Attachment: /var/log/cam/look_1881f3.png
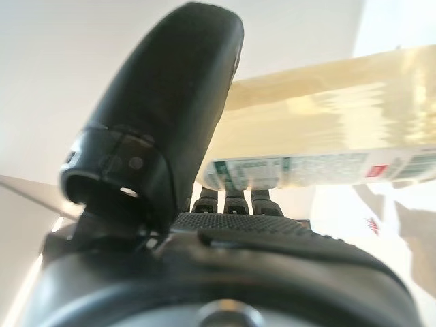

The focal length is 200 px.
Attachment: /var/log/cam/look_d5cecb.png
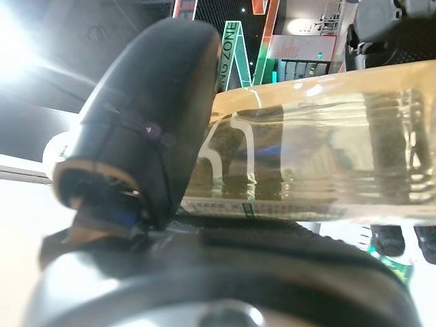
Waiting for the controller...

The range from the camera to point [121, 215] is 0.053 meters.
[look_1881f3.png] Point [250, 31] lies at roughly 0.190 meters from the camera.
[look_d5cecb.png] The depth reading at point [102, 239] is 0.053 meters.
